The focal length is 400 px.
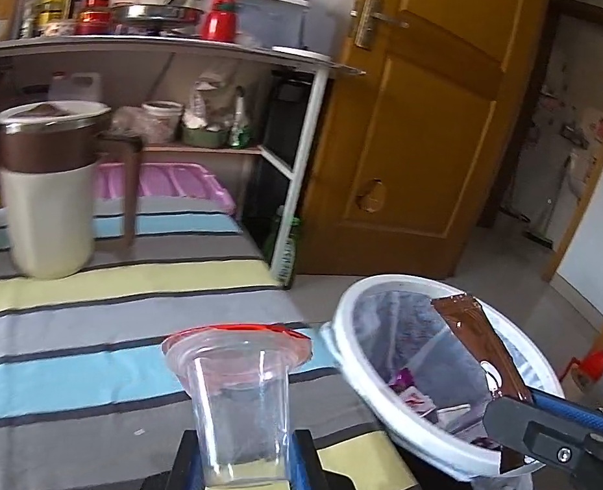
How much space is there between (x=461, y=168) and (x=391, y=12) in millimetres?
663

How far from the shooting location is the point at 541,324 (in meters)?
1.754

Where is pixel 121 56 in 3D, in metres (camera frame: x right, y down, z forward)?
(-0.541, -0.647, 1.101)

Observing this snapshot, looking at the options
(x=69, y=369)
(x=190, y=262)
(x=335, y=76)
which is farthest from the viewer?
(x=335, y=76)

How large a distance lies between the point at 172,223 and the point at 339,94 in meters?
0.899

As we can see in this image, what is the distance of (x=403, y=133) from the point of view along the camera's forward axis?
129.2 centimetres

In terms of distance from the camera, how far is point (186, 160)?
128.1cm

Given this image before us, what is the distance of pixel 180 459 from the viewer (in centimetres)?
9.0

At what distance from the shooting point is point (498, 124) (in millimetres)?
1417

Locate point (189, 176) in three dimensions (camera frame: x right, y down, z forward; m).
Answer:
(-0.317, -0.208, 1.128)

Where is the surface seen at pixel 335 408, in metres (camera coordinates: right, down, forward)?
(0.024, 0.104, 0.241)

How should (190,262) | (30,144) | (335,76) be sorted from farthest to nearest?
1. (335,76)
2. (190,262)
3. (30,144)

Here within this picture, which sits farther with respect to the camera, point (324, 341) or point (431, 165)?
point (431, 165)

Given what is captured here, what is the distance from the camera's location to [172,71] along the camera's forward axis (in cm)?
121.5

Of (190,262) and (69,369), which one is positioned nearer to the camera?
(69,369)

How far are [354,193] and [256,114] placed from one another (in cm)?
43.8

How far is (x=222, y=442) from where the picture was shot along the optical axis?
0.314 ft

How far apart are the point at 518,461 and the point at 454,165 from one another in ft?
4.780

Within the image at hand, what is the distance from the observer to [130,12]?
77.7 centimetres

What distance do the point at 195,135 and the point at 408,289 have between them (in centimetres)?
95.1

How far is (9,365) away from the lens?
0.194 metres

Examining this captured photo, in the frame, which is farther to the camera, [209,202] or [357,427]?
[209,202]

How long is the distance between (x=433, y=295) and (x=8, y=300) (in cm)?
42.2
